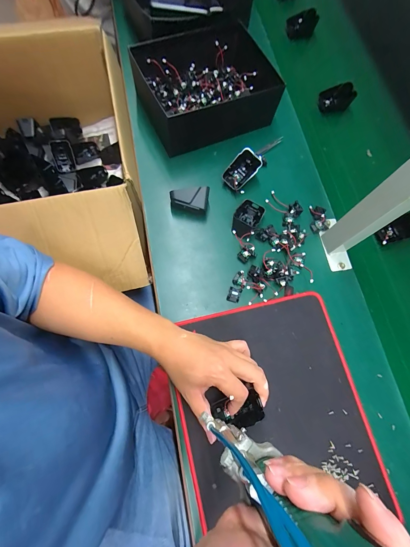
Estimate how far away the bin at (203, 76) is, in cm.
51.9
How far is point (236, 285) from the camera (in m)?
0.438
